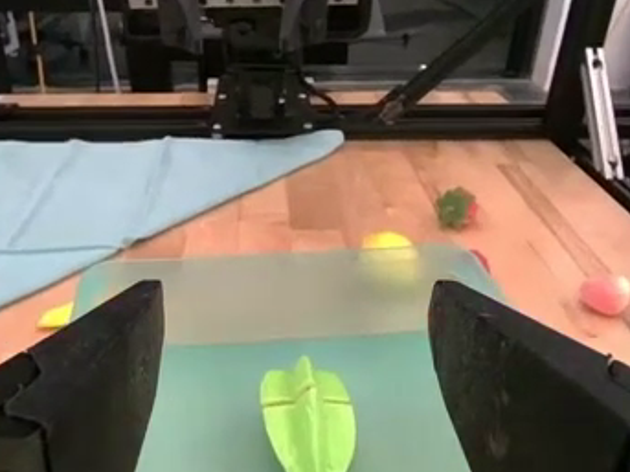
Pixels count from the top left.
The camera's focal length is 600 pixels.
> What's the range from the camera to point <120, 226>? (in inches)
about 20.6 inches
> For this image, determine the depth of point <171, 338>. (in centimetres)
about 40.3 centimetres
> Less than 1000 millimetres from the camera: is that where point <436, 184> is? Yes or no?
yes
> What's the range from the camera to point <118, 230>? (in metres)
about 0.517 metres
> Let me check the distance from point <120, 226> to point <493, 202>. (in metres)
about 0.360 metres
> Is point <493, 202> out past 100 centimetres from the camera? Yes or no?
no
